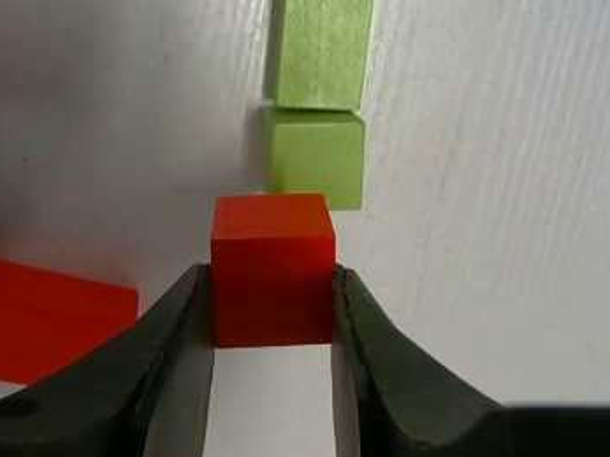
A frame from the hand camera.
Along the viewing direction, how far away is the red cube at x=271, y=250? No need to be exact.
Around 14 centimetres.

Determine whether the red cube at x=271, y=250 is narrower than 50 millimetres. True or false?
True.

